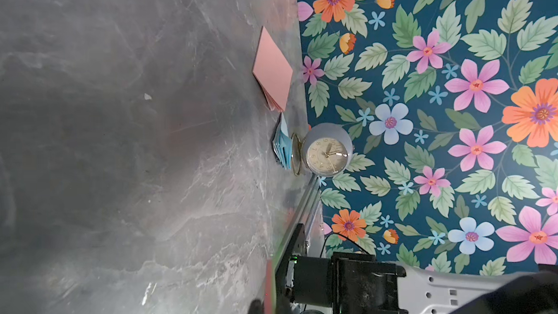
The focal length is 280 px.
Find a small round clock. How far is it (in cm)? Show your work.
Pixel: (328, 150)
Opposite edges: (315, 125), (338, 172)
Size in the image = √((338 − 315)² + (172 − 125)²) = 52 px
Real size ≈ 8.7 cm
Depth = focal length × real size ÷ size in the image = 280 × 8.7 ÷ 52 = 46.8 cm
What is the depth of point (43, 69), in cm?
11.7
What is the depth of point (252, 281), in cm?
31.4
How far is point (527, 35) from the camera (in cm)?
50.1
